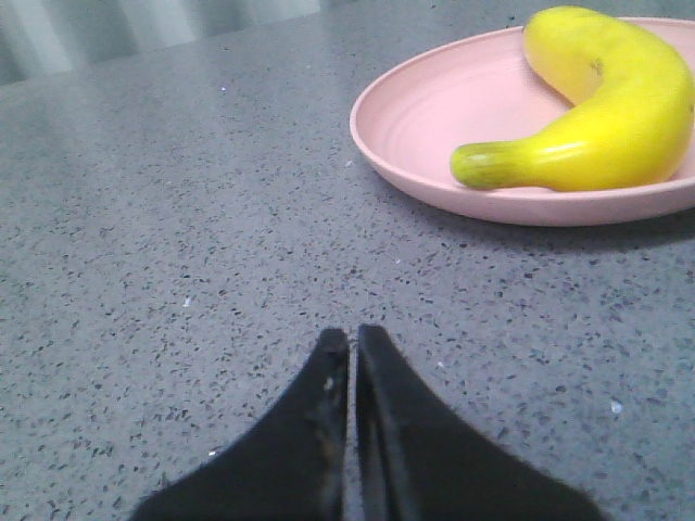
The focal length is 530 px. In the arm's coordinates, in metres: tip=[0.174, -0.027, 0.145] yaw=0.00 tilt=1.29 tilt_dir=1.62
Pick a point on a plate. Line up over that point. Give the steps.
Plate: pixel (436, 119)
Where the gripper would land: (365, 489)
Gap right in the image ~ 0.046 m
Gap up in the image ~ 0.218 m
Image right, in the arm's axes = (cos(yaw), sin(yaw)) = (cos(0.00), sin(0.00)) = (1.000, 0.000)
Image up, in the arm's axes = (-sin(yaw), cos(yaw)) = (0.000, 1.000)
Move = gap right * image right + gap up * image up = 0.046 * (1.000, 0.000) + 0.218 * (0.000, 1.000) = (0.046, 0.218) m
Target = tip + move = (0.174, -0.027) + (0.046, 0.218) = (0.220, 0.191) m
Length of the move = sqrt(0.046**2 + 0.218**2) = 0.223 m
Lined up already (within 0.02 m)? 0.223 >= 0.02, so no
